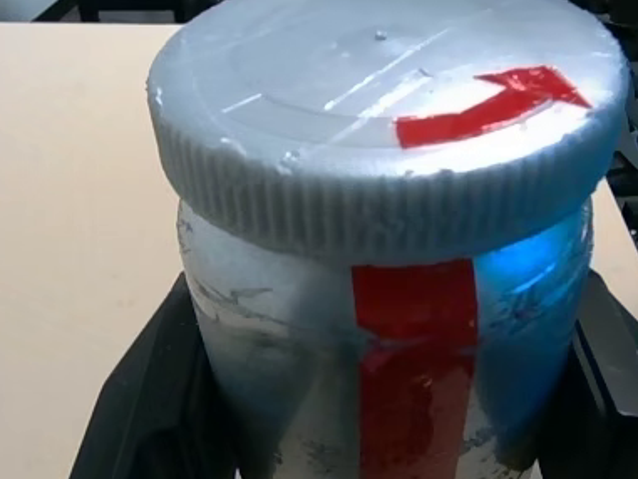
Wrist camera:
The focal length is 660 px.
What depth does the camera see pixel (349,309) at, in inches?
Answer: approximately 3.0 in
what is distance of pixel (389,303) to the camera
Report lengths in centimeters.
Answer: approximately 7.6 cm
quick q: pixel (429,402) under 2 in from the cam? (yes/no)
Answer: no
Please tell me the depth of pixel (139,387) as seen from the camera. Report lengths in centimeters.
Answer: approximately 9.3 cm
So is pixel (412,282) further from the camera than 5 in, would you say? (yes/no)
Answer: no
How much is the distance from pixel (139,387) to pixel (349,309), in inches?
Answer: approximately 1.4 in
